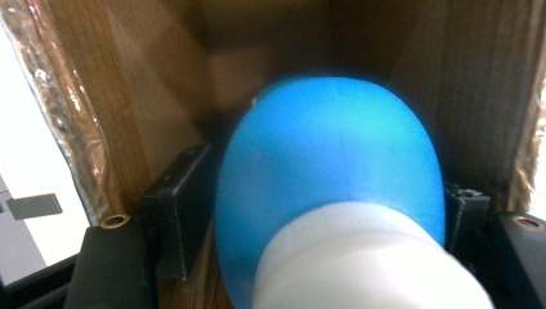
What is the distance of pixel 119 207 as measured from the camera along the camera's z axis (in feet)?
0.200

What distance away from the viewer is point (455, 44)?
0.077 metres

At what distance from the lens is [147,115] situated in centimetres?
8.6

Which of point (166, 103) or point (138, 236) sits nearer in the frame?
point (138, 236)

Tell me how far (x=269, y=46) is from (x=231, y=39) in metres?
0.028

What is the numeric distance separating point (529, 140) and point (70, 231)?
33.5 cm

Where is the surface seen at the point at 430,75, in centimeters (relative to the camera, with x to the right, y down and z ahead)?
(5.0, -2.5, 8.9)

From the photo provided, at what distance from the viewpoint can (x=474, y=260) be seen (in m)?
0.065

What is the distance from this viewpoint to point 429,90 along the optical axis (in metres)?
0.090

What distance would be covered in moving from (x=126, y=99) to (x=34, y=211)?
0.882 ft

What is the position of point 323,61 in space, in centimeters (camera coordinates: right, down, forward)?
(3.7, -6.9, 20.6)

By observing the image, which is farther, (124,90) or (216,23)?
(216,23)

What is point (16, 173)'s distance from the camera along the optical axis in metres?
0.245

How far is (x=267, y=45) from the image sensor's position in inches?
7.96

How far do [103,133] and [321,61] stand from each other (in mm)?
173

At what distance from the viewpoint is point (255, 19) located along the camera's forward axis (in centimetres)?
19.6

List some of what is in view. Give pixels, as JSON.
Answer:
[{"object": "blue bottle", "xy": [327, 174]}, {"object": "white cap", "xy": [366, 264]}]

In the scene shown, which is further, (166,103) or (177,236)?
(166,103)
